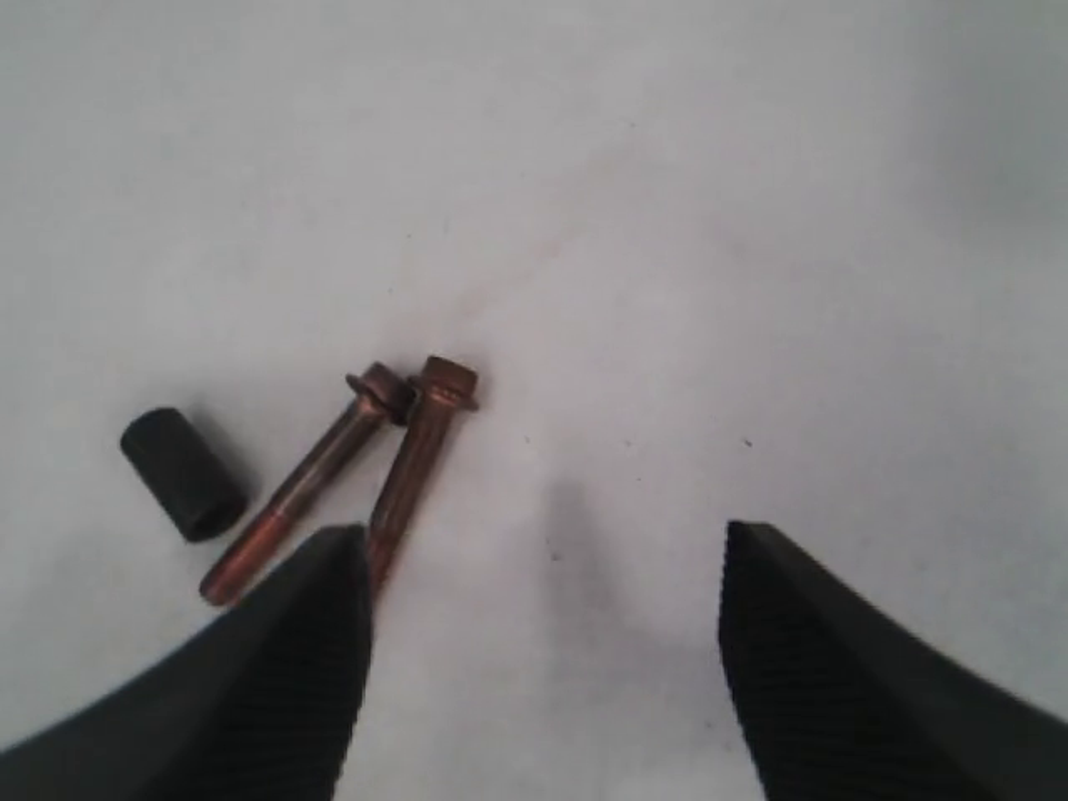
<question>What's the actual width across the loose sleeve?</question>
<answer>Approximately 0.017 m.</answer>
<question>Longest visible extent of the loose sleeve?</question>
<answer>0.036 m.</answer>
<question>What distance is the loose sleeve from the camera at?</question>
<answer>0.199 m.</answer>
